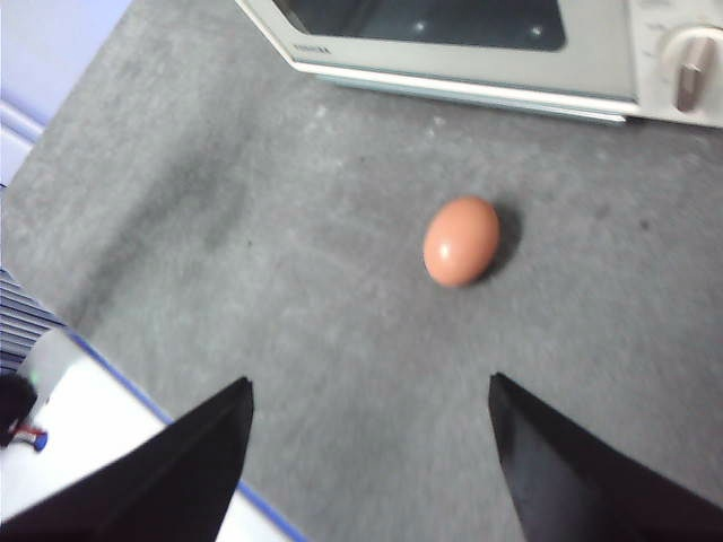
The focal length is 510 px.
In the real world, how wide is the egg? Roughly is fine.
45 mm.

